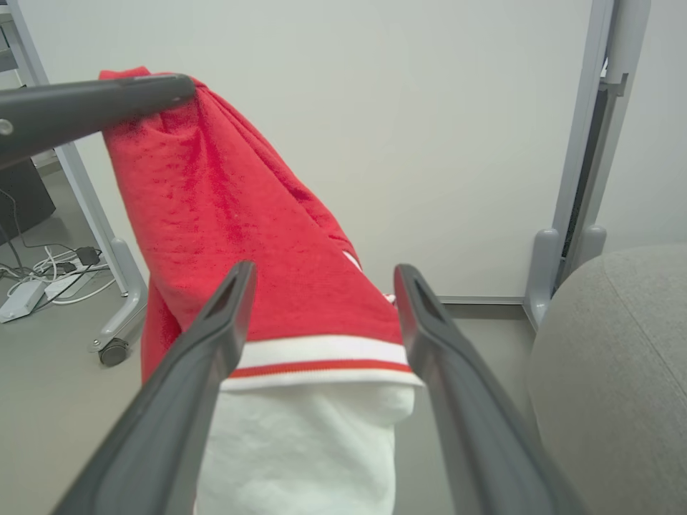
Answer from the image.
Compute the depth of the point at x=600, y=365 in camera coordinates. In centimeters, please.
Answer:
Approx. 33.0 cm.
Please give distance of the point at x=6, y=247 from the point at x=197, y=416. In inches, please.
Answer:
Approx. 79.4 in.
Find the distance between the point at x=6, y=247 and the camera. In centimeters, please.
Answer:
Approx. 143.8 cm.
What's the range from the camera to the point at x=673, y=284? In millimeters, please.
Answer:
Approx. 335 mm.
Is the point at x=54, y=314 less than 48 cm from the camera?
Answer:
No.
